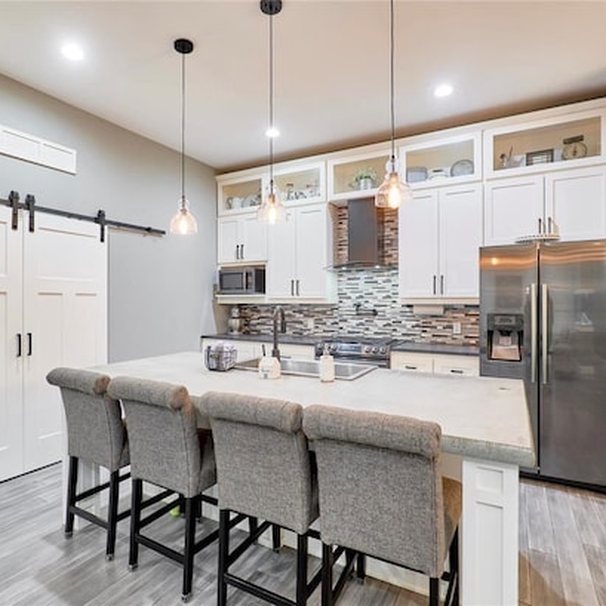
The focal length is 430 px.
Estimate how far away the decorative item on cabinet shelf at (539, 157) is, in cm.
352.5
